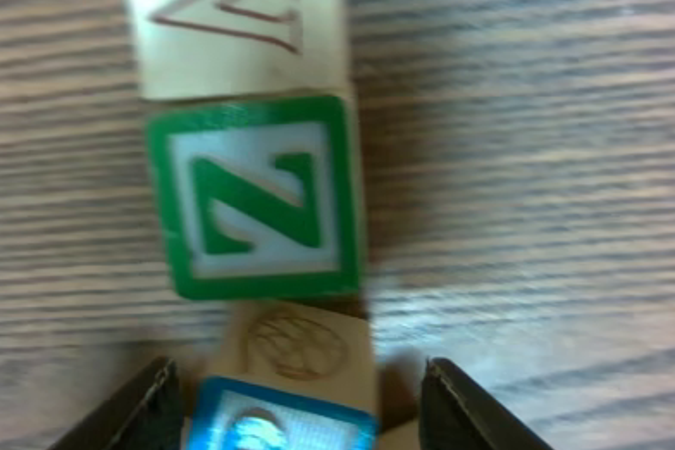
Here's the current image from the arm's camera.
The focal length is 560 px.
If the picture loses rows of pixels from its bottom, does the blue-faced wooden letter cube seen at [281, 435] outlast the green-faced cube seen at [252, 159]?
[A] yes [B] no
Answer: B
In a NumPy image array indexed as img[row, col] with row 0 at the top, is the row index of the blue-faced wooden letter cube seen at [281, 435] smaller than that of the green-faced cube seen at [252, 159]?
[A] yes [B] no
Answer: B
